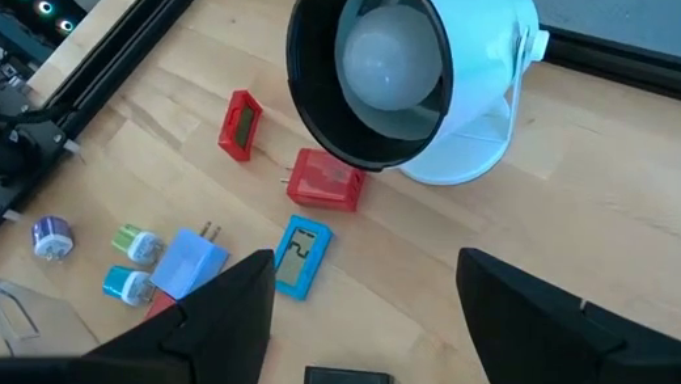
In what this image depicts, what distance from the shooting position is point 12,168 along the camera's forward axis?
0.492 metres

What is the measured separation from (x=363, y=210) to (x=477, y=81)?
160mm

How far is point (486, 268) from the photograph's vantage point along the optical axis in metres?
0.092

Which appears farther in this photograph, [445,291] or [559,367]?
[445,291]

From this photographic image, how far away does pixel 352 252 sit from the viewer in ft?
1.145

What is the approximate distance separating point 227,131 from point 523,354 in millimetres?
367

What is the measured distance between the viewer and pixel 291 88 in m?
0.261

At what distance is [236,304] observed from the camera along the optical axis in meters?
0.075

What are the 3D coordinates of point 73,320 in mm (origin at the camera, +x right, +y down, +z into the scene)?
(-265, 128, 413)

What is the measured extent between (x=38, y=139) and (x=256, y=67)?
0.291 metres

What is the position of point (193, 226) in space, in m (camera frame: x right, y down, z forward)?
(-0.145, 0.033, 0.414)

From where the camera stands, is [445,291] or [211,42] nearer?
[445,291]

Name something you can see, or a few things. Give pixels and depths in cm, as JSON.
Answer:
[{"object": "teal block", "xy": [300, 253], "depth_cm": 35.0}]

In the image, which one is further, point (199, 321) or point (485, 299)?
point (485, 299)

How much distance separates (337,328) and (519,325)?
0.862 feet

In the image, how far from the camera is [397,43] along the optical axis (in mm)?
231

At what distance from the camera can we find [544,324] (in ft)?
0.233

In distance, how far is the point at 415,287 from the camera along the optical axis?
320 millimetres
